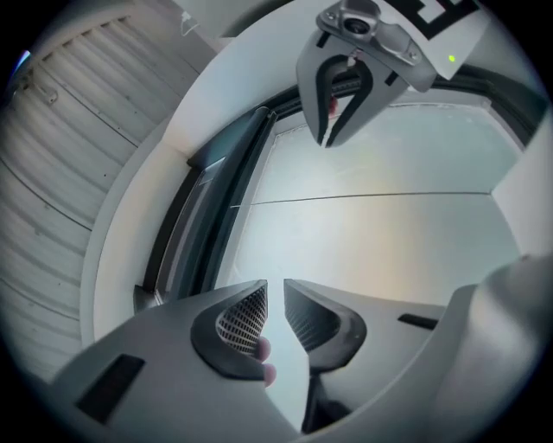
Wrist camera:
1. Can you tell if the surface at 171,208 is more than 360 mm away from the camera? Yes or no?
yes
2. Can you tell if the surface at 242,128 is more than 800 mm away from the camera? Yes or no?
no
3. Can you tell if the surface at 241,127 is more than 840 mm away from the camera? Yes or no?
no
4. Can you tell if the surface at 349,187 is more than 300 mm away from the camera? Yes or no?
no
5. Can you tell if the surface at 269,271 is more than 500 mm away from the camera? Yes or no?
no
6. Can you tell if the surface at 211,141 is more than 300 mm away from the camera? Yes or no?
yes
